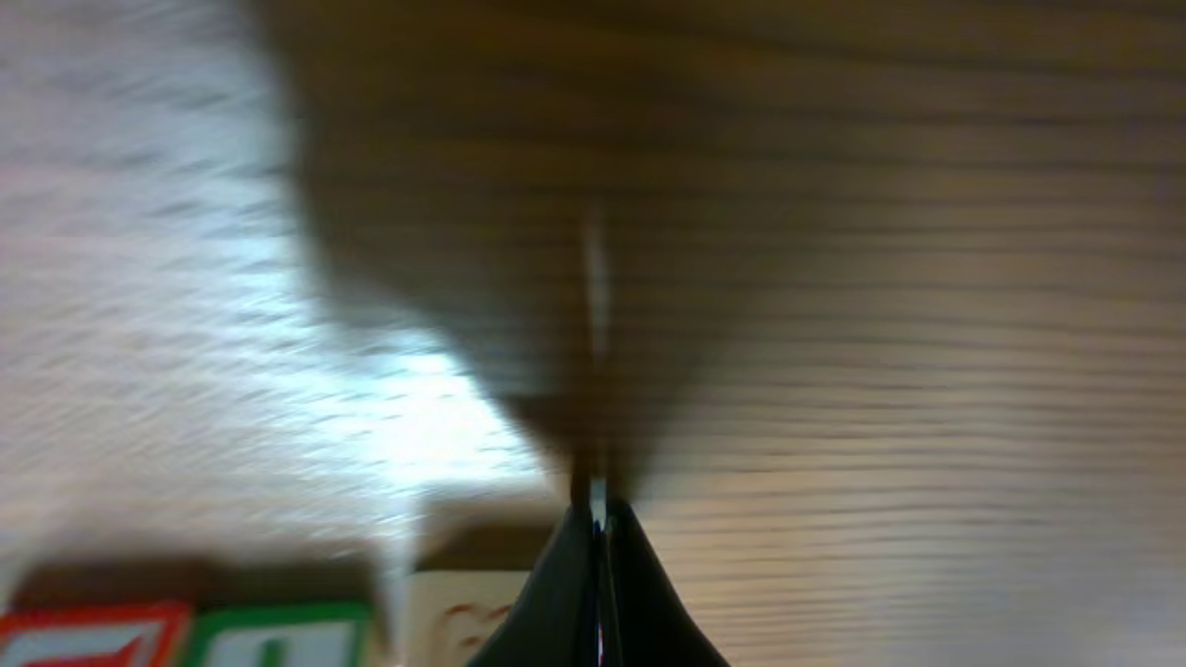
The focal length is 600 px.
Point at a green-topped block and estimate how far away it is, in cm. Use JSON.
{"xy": [306, 636], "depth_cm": 10.2}
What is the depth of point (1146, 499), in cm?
11.6
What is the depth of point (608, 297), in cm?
7.2
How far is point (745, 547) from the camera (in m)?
0.111
